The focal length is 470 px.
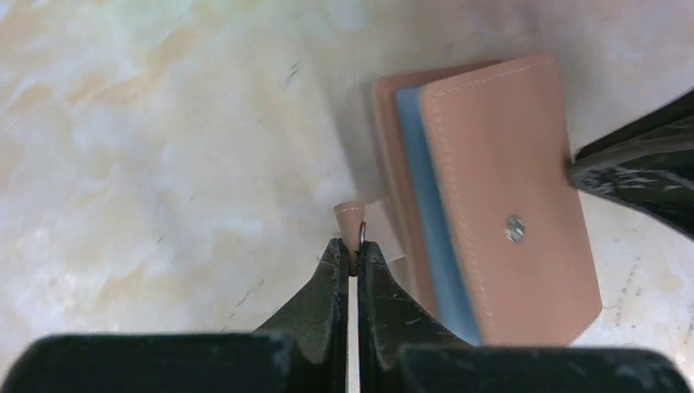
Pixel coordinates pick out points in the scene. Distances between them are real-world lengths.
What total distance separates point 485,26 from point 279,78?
0.273 ft

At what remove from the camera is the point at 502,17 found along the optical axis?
182 millimetres

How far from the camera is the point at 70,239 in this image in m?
0.16

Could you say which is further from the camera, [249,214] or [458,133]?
[249,214]

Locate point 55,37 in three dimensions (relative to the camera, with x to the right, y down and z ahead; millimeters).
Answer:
(-97, -53, 155)

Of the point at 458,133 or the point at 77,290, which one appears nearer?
the point at 458,133

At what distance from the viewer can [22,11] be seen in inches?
6.02

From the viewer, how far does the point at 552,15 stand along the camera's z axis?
18.6 centimetres

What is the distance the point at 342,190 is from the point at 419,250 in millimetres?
39

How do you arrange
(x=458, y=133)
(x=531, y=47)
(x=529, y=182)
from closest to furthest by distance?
(x=458, y=133)
(x=529, y=182)
(x=531, y=47)

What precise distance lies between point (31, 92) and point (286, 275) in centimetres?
10.6

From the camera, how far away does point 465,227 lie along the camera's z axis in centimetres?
14.0

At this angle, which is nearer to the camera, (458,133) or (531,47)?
(458,133)

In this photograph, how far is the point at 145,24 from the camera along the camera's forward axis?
160mm

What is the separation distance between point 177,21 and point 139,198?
2.49 inches

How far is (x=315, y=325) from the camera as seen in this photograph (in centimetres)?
8.3

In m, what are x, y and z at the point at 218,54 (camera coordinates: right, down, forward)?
(-0.045, -0.050, 0.165)

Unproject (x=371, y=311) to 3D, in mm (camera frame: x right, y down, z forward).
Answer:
(5, 22, 90)

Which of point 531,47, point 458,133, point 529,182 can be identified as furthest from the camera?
point 531,47

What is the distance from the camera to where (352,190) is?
0.18 meters

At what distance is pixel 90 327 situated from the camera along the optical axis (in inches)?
6.52

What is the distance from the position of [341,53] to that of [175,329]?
0.12 metres

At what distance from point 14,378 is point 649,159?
0.16 meters
